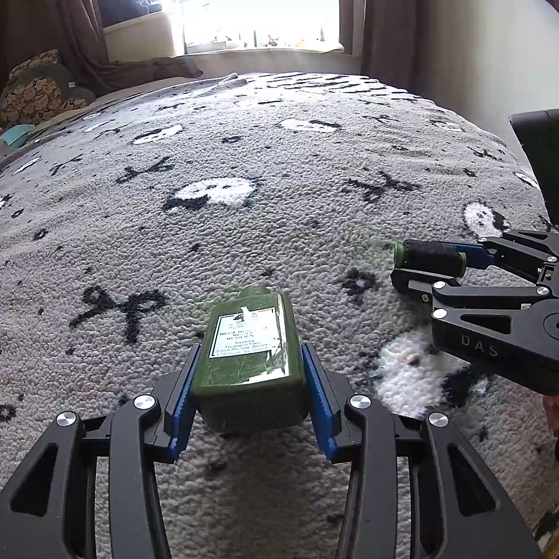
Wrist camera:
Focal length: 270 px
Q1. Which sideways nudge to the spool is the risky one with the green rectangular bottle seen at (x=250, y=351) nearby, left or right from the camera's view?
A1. left

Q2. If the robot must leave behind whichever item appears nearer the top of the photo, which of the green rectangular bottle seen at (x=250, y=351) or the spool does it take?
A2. the green rectangular bottle

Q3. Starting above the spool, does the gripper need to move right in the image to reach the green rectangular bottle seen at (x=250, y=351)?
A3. no

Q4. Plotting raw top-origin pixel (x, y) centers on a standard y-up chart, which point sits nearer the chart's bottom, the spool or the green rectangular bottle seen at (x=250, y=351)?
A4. the spool

